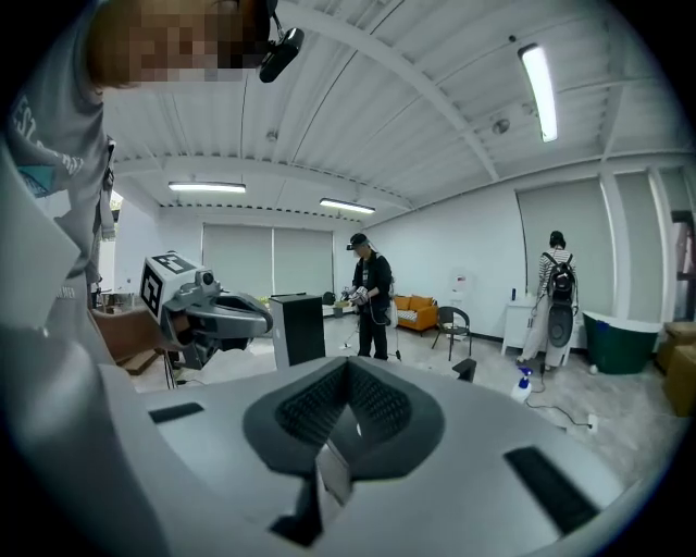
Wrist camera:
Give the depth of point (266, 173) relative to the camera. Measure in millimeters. 1823 mm, roughly.
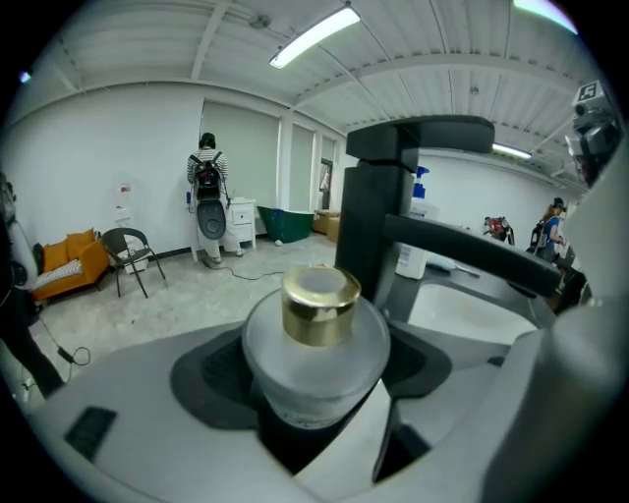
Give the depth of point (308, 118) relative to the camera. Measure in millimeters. 2585 mm, roughly.
